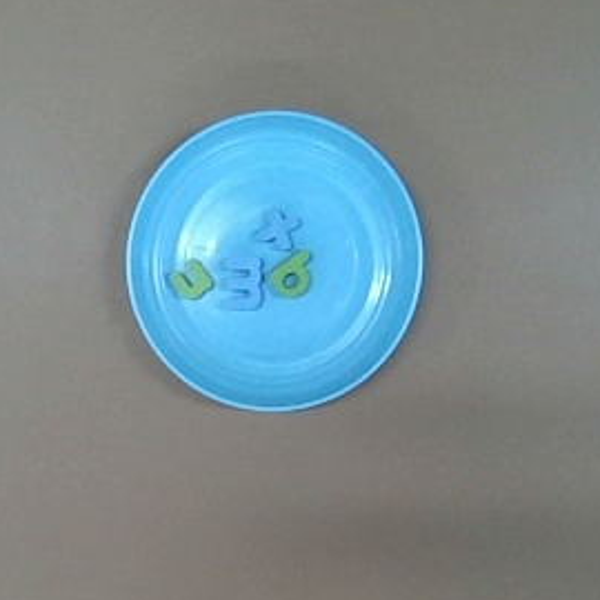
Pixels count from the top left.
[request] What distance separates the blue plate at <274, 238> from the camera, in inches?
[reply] 23.4 inches.
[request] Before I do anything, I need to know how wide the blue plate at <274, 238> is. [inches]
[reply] 7.8 inches.
